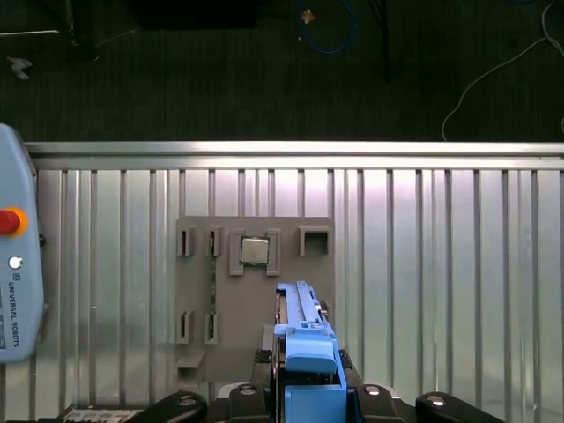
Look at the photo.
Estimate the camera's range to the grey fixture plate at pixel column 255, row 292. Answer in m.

The grey fixture plate at pixel column 255, row 292 sits about 0.453 m away.

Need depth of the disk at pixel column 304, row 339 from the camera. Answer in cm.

I'd say 12.7 cm.

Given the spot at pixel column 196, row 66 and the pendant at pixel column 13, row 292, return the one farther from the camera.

It would be the spot at pixel column 196, row 66.

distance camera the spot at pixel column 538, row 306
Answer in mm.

Roughly 468 mm from the viewpoint.

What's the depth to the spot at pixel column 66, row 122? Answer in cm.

Roughly 129.0 cm from the viewpoint.

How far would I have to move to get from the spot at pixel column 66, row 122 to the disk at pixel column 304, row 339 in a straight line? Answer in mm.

Just about 1474 mm.

